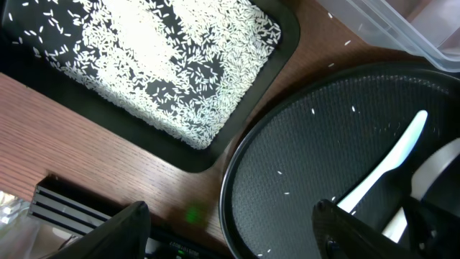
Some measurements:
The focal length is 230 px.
With respect to the gripper, is the black tray near (26, 68) located on the left or on the right? Tell me briefly.
Answer: left
Along the gripper's pointing direction, would the black tray near (26, 68) lie beyond a 40 cm advance? Return a boolean.
Answer: false
